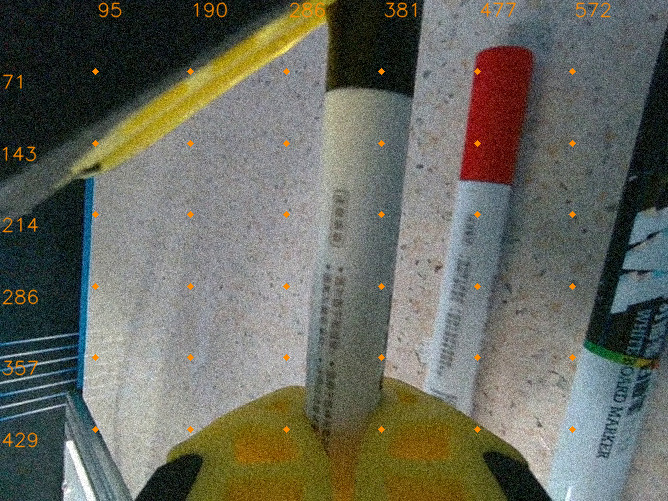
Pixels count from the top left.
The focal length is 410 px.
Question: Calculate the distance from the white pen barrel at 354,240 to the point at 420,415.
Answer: 1.4 in

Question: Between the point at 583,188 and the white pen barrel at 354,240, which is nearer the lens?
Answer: The white pen barrel at 354,240

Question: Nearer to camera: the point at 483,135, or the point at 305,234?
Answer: The point at 483,135

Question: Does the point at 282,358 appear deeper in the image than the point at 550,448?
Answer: Yes

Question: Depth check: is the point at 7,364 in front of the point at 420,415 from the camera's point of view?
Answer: No

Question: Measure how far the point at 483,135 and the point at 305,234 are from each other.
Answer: 4.0 in

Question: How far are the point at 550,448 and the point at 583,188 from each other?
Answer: 3.0 in

